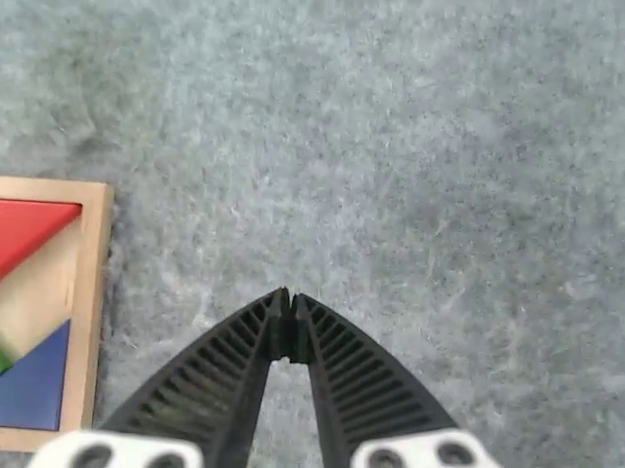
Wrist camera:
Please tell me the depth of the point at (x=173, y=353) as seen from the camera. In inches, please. I'd say 8.0 in.
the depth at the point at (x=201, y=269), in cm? 20.7 cm or so.
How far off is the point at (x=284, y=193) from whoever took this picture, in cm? The camera is 21.2 cm from the point at (x=284, y=193).
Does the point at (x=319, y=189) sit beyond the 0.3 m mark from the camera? nope
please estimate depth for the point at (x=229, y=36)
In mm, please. It's about 220 mm away.
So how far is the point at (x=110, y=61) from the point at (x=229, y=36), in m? Around 0.060 m, point to point.
